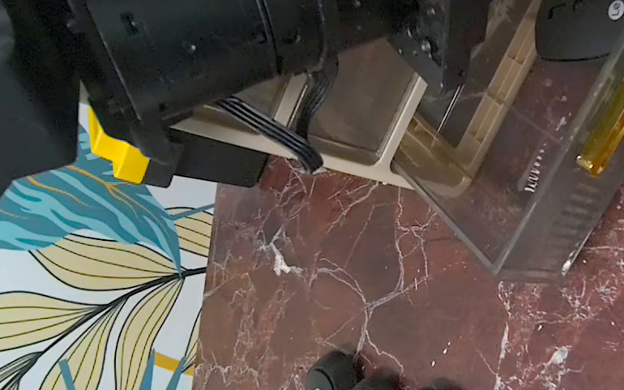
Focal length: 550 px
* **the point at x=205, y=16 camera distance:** 185mm.
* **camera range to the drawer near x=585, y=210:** 281mm.
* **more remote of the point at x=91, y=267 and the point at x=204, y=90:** The point at x=91, y=267.
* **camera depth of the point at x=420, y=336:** 419mm.
